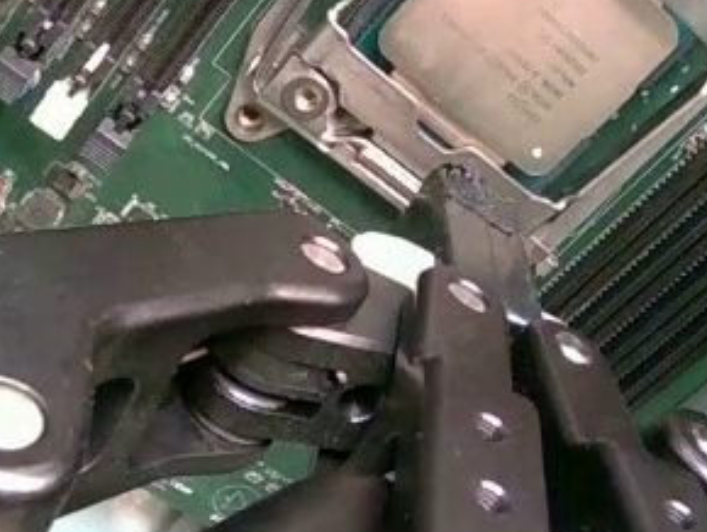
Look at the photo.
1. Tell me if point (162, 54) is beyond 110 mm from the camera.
Yes
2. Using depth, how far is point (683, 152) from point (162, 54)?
~103 mm
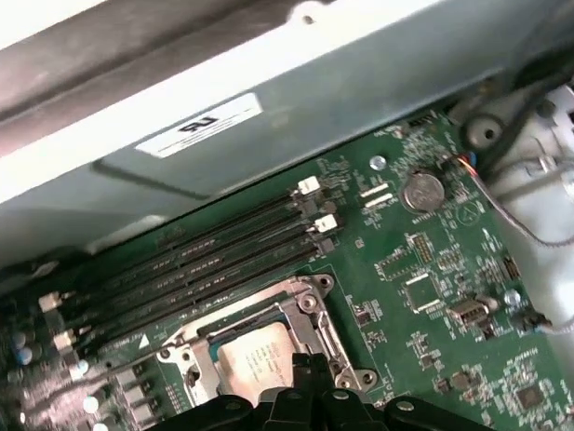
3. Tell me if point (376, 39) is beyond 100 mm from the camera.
No
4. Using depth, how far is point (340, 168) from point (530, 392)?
~156 mm
